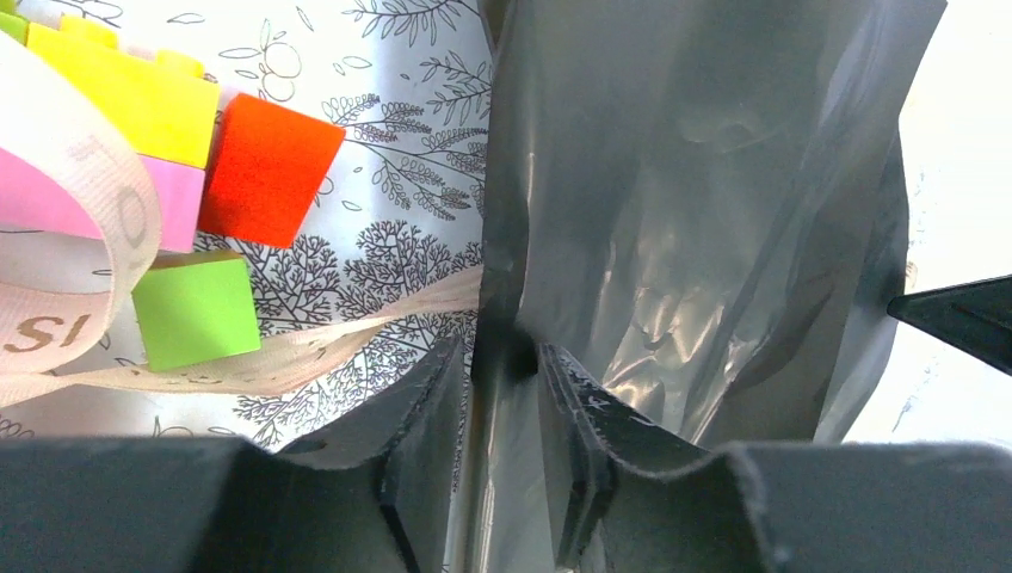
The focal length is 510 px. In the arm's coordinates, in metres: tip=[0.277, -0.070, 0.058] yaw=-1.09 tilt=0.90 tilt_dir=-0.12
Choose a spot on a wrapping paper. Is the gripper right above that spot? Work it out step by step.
Wrapping paper: at (377, 66)
Where the gripper would land: (424, 324)
Error right in the picture ≈ -0.015 m
Error up in the picture ≈ 0.087 m
Picture right, in the arm's axes = (cos(yaw), sin(yaw)) = (cos(-1.09), sin(-1.09)) = (0.462, -0.887)
Picture up, in the arm's axes = (-sin(yaw), cos(yaw)) = (0.887, 0.462)
Move = error right · picture right + error up · picture up = -0.015 · (0.462, -0.887) + 0.087 · (0.887, 0.462) = (0.070, 0.053) m
Goal = tip + move = (0.277, -0.070) + (0.070, 0.053) = (0.347, -0.017) m
Distance to move = √(0.070² + 0.053²) = 0.088 m
Lined up (within 0.02 m)? 0.088 ≥ 0.02, so no
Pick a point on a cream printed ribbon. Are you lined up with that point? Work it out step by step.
Cream printed ribbon: at (57, 134)
Where the gripper would land: (424, 324)
Error right in the picture ≈ -0.092 m
Error up in the picture ≈ 0.055 m
Picture right, in the arm's axes = (cos(yaw), sin(yaw)) = (cos(-1.09), sin(-1.09)) = (0.462, -0.887)
Picture up, in the arm's axes = (-sin(yaw), cos(yaw)) = (0.887, 0.462)
Move = error right · picture right + error up · picture up = -0.092 · (0.462, -0.887) + 0.055 · (0.887, 0.462) = (0.006, 0.107) m
Goal = tip + move = (0.277, -0.070) + (0.006, 0.107) = (0.283, 0.037) m
Distance to move = √(0.006² + 0.107²) = 0.107 m
Lined up (within 0.02 m)? 0.107 ≥ 0.02, so no
